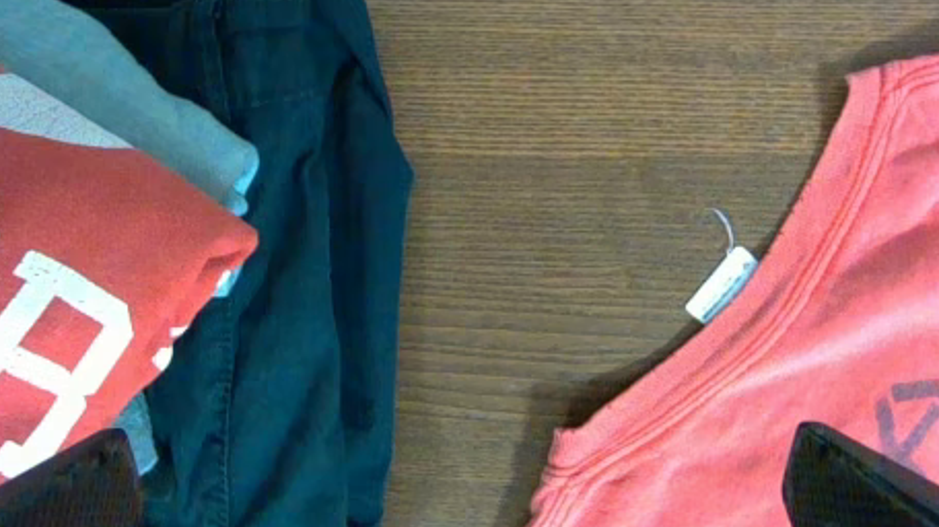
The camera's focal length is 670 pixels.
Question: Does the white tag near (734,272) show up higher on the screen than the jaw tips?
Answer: Yes.

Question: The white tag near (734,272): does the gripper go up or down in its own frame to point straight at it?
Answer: For pointing at the white tag near (734,272), the required vertical shift in the end effector's frame is down.

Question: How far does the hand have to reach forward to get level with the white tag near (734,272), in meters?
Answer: 0.150 meters more.

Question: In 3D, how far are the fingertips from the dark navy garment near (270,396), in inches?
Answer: 5.7 inches in a straight line.

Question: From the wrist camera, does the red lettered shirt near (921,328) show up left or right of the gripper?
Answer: For the red lettered shirt near (921,328), it's right.

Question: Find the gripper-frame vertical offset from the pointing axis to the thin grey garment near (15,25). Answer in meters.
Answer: For the arm to point straight at the thin grey garment near (15,25), its up/down shift in gripper coordinates is 0.038 meters up.

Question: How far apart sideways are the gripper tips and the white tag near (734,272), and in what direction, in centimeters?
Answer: Something like 10.1 centimeters to the right.

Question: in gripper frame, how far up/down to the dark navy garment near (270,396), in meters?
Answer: For the arm to point straight at the dark navy garment near (270,396), its up/down shift in the gripper frame is 0.077 meters down.

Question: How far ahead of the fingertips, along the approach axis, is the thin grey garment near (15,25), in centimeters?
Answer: Approx. 13.6 centimeters.

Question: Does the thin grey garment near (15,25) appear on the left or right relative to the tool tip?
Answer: It's left for the thin grey garment near (15,25).

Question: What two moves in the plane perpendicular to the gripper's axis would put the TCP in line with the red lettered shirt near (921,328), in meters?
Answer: It's 0.167 meters to the right and 0.068 meters down in the gripper's frame.

